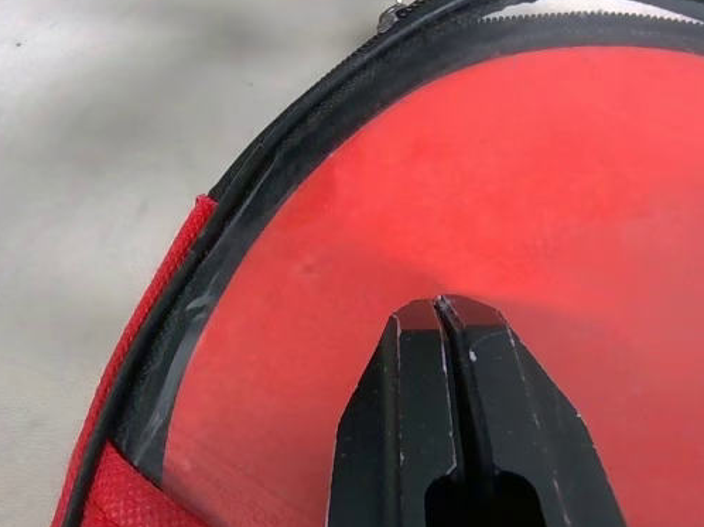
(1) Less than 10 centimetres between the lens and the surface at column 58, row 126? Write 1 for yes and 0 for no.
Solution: 0
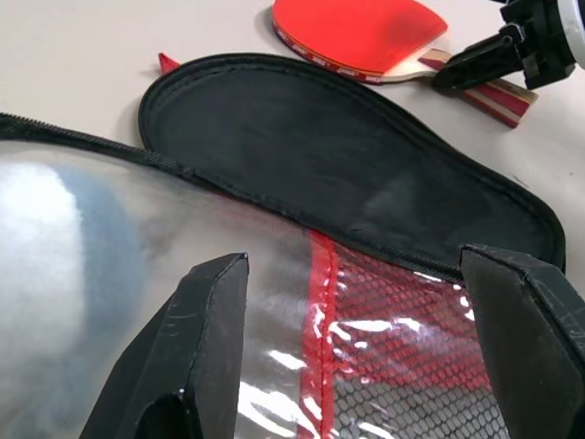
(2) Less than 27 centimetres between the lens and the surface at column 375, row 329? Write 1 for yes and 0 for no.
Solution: 1
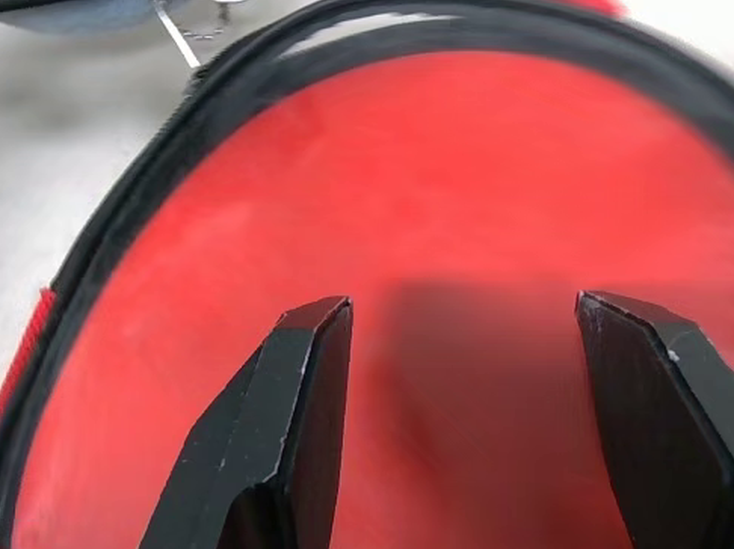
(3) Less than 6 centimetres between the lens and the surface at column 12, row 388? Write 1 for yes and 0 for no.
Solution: 0
